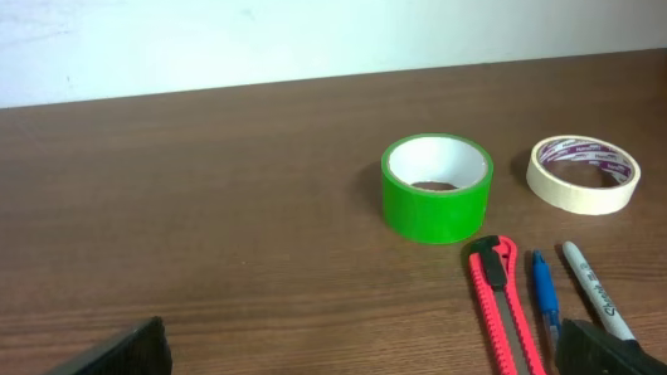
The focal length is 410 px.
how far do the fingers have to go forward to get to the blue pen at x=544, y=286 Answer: 15.3 centimeters.
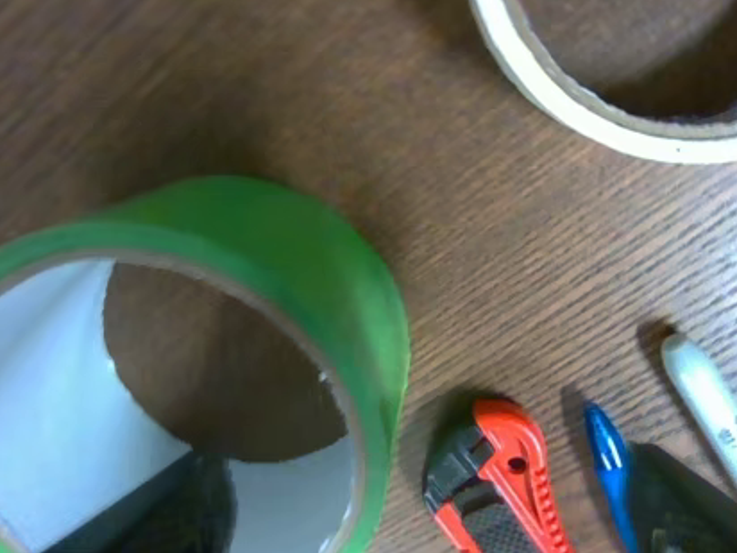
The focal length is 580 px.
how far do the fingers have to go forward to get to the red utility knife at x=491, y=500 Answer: 4.3 centimeters.
